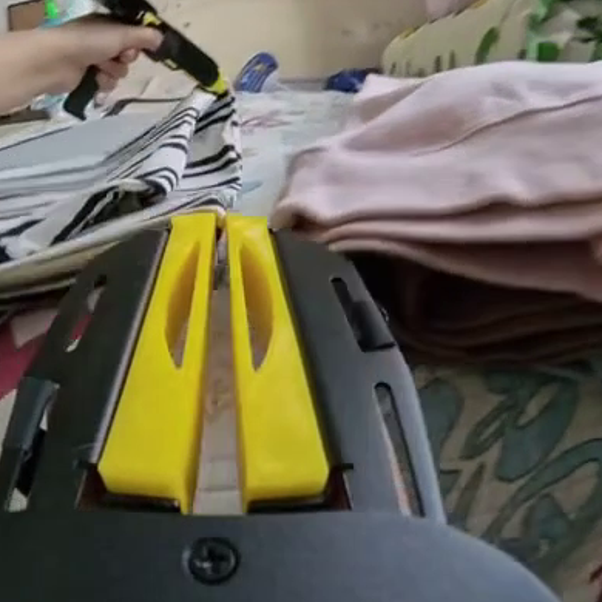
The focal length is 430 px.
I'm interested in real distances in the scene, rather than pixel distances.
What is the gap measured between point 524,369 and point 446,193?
138 mm

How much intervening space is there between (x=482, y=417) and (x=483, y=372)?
0.03 metres

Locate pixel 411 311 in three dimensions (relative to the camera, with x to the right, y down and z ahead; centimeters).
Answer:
(7.5, 0.8, 29.5)

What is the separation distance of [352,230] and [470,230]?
0.07 m

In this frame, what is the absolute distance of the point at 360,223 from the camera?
0.924ft

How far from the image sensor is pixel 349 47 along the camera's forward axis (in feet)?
10.22

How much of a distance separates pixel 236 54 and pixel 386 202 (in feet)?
11.14

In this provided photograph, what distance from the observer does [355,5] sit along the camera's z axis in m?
2.98

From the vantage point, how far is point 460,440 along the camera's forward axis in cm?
27.7

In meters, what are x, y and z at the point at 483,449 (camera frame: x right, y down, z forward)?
(0.120, 0.098, 0.269)

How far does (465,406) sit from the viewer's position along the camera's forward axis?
29.1cm

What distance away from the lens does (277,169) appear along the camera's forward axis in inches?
30.48

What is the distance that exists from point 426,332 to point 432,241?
0.219 ft

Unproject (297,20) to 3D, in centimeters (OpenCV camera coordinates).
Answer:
(4.1, -219.8, 300.0)

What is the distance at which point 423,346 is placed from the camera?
301mm

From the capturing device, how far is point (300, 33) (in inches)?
119.71

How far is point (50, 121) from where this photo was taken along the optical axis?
89.34 inches

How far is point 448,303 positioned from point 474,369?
0.05m
